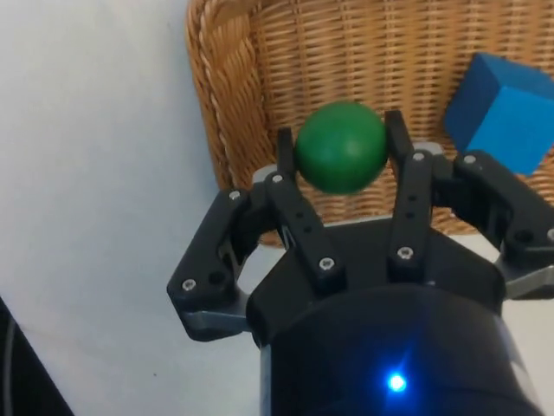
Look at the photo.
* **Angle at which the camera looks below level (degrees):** 53°
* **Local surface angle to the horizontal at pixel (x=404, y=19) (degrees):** 5°
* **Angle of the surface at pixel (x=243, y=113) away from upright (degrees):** 19°
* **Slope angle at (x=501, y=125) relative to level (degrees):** 1°
